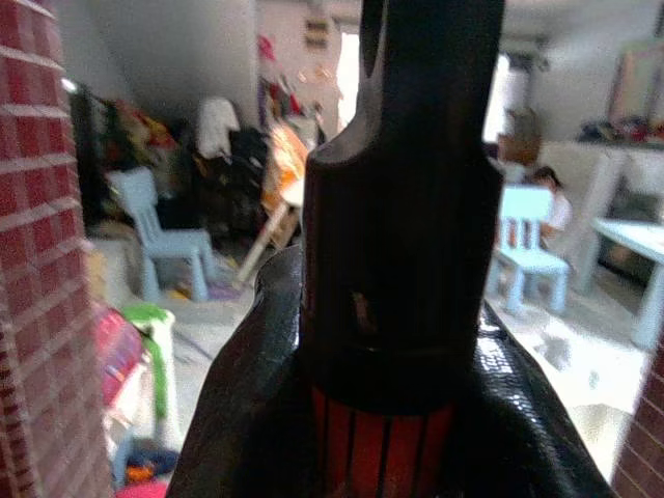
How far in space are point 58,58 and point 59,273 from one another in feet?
0.859

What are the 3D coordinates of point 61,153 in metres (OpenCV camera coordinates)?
(-0.337, -0.118, 0.515)

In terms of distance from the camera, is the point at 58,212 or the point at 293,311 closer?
the point at 293,311

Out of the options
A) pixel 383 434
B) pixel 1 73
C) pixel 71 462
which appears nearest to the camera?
pixel 383 434

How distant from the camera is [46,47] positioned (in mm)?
483

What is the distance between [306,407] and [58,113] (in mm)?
589

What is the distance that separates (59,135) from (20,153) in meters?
0.082

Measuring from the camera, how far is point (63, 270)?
1.699ft

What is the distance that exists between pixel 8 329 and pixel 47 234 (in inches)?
4.65

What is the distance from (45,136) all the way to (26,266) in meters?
0.153

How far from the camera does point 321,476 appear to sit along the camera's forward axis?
6.1cm

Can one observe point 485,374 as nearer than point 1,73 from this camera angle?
Yes

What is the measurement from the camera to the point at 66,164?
0.526m

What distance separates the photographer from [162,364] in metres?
0.958

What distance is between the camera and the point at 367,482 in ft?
0.202

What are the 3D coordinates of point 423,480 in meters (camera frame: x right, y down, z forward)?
(0.013, 0.034, 0.061)

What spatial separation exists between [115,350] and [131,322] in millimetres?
169

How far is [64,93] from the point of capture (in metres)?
0.524

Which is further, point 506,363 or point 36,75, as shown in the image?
point 36,75

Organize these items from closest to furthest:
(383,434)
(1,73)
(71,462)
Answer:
(383,434) < (1,73) < (71,462)

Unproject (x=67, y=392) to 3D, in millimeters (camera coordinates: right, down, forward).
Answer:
(-335, 181, 524)

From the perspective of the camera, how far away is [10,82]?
42.6cm

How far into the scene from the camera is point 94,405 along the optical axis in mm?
600
